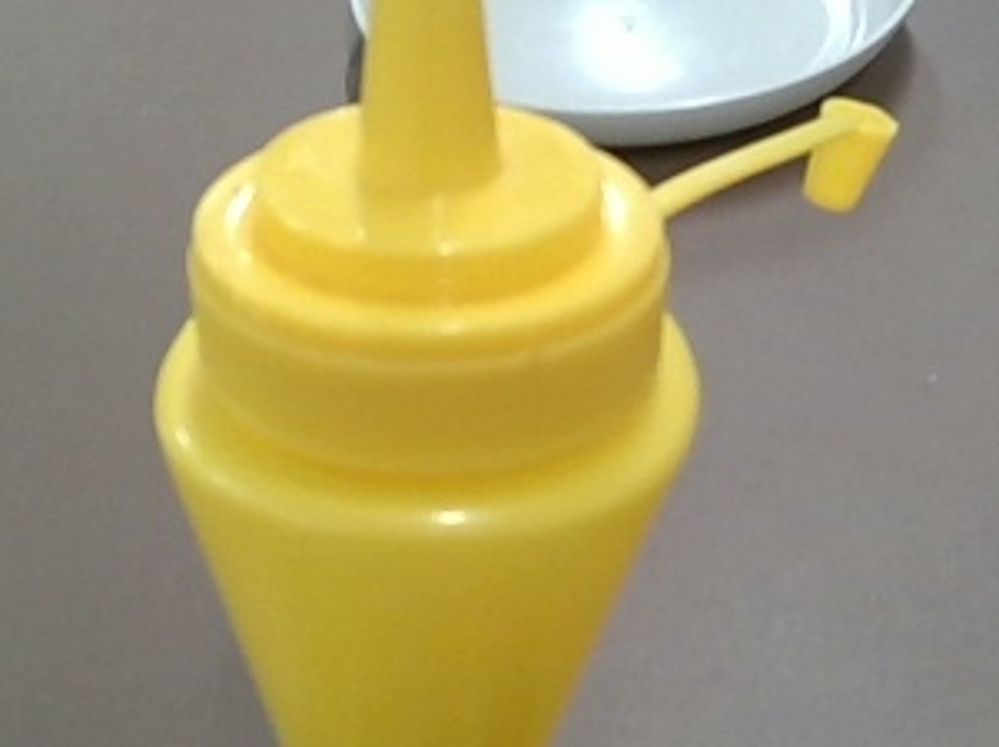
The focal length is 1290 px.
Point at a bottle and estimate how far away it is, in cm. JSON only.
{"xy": [426, 386], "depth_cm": 8.7}
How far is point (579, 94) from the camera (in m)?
0.43
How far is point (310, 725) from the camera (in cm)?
10.4
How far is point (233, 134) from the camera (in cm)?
44.2
